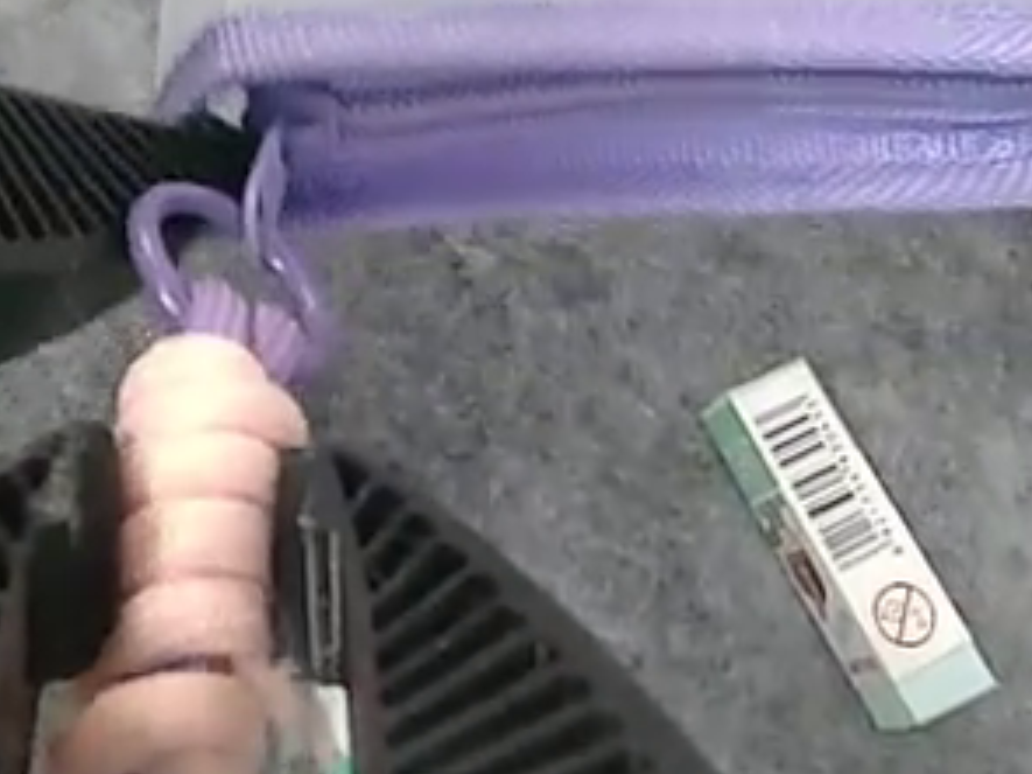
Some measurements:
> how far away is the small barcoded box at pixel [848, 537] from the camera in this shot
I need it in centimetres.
25.4 centimetres.
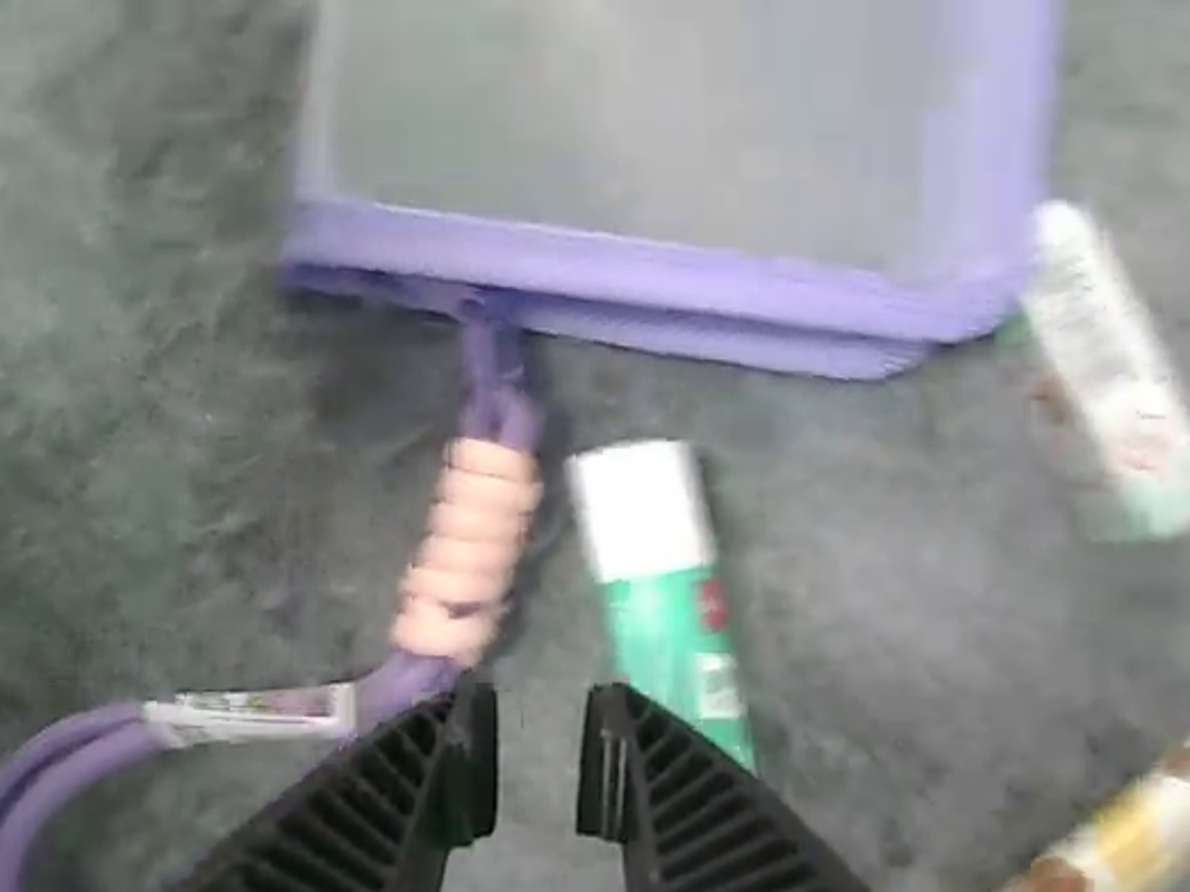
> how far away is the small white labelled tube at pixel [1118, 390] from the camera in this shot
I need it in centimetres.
17.5 centimetres.
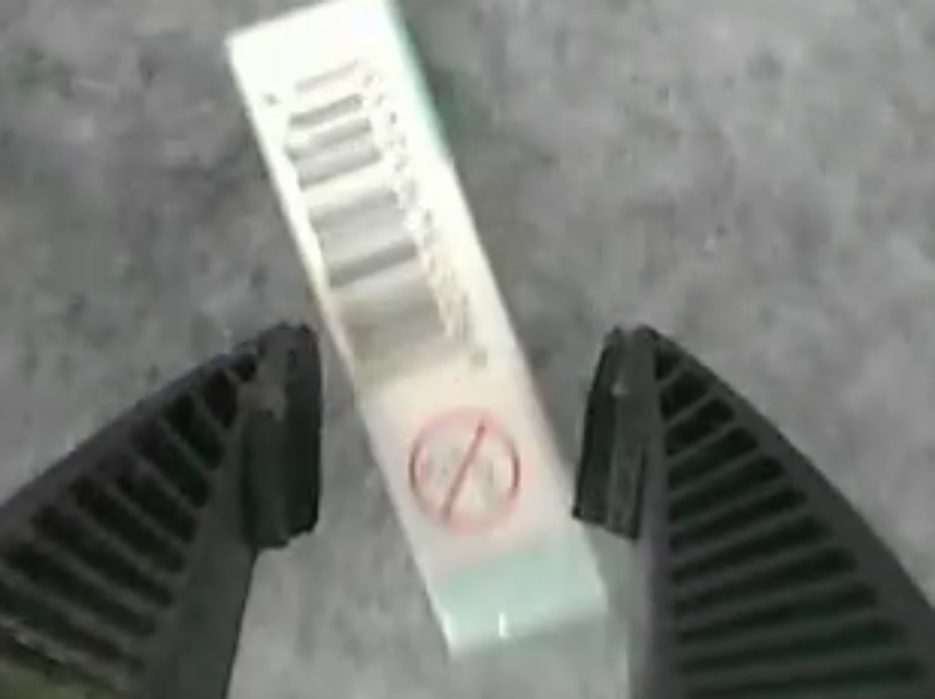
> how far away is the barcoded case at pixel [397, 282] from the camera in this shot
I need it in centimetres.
12.2 centimetres.
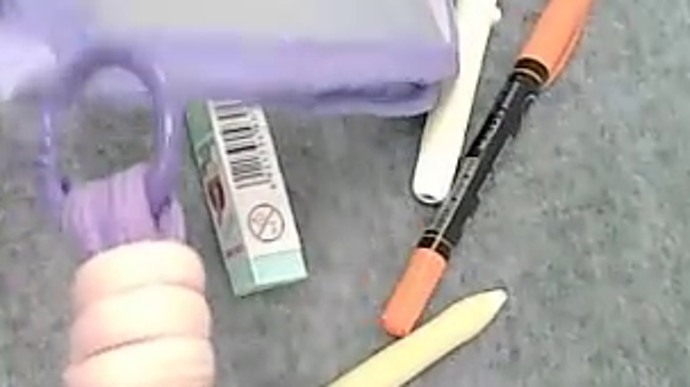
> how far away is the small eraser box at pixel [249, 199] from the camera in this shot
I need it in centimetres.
26.2 centimetres.
